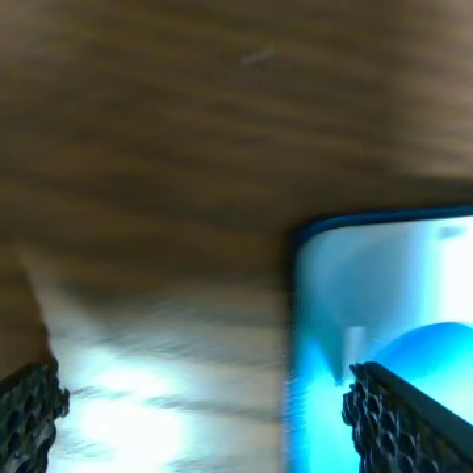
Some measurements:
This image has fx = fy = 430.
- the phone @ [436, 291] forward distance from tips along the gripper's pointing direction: 1.7 cm
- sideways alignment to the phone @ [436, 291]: 6.0 cm right
